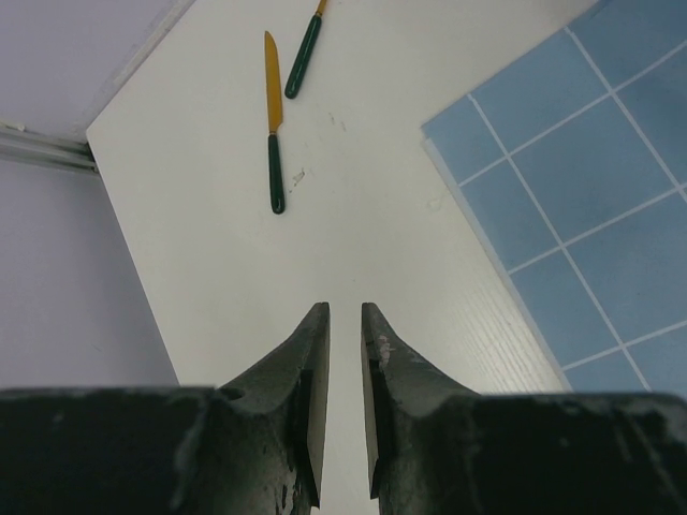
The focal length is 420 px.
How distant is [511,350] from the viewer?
331 mm

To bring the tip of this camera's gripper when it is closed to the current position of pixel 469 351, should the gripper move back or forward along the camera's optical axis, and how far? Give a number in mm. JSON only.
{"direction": "forward", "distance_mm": 197}

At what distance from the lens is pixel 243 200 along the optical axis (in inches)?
17.96

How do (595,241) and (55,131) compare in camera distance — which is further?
(55,131)

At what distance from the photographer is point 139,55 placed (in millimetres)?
525

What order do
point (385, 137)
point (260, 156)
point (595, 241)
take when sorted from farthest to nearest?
point (260, 156) → point (385, 137) → point (595, 241)

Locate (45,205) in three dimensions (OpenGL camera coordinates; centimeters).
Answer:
(-39.9, 6.7, -54.3)

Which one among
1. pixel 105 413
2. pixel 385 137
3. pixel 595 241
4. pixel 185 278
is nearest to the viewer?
pixel 105 413

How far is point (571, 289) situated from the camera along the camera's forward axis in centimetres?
31.1

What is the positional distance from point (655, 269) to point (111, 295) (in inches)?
23.42

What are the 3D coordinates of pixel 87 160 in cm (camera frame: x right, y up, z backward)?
(-38.7, 14.2, -61.1)

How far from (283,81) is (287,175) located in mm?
98

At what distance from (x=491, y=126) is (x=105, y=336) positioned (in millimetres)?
502

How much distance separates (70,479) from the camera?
0.030 meters

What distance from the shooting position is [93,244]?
22.52 inches

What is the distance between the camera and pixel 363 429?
390mm

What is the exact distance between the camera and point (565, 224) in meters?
0.313

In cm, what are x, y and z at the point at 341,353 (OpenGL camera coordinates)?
(-0.8, -9.3, -40.0)

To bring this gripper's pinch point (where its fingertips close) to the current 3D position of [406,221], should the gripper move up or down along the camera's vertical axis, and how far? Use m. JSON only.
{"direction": "up", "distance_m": 0.050}

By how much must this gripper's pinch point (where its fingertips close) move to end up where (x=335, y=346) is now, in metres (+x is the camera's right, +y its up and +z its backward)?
(-0.012, -0.067, -0.254)

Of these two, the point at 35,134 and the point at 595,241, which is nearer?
the point at 595,241

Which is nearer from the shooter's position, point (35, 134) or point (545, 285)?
point (545, 285)

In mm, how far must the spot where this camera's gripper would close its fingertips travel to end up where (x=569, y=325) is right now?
236

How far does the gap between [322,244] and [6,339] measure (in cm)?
34.9

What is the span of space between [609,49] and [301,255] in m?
0.305

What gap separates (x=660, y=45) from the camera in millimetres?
286

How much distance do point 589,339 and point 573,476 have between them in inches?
12.70
